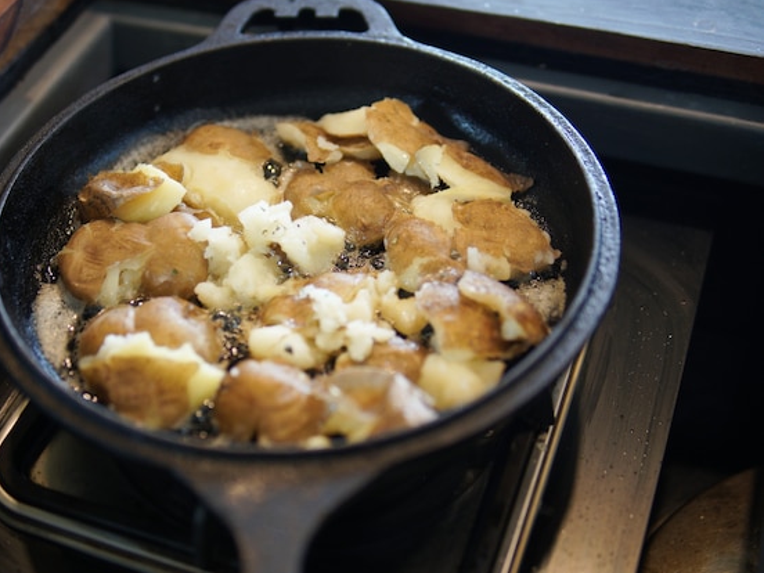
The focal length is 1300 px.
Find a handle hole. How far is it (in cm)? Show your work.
Location: (305, 22)
Opposite edges: (244, 26), (366, 21)
Span in pixels = sqrt((366 - 244)^2 + (26 - 21)^2) = 122 px
True span ≈ 5.9 cm
Depth = focal length * true span / span in pixels = 1300 * 5.9 / 122 = 62.9 cm
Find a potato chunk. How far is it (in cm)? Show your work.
Location: (133, 259)
Opposite edges: (58, 266), (202, 252)
Span in pixels = sqrt((202 - 58)^2 + (266 - 252)^2) = 145 px
True span ≈ 5.8 cm
Depth = focal length * true span / span in pixels = 1300 * 5.8 / 145 = 52.0 cm
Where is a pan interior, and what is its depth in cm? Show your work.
Location: (298, 93)
Opposite edges: (4, 176), (597, 165)
Span in pixels = sqrt((597 - 4)^2 + (176 - 165)^2) = 593 px
True span ≈ 26.0 cm
Depth = focal length * true span / span in pixels = 1300 * 26.0 / 593 = 57.0 cm
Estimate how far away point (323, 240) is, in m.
0.529
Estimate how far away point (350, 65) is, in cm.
59.9
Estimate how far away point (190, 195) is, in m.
0.556
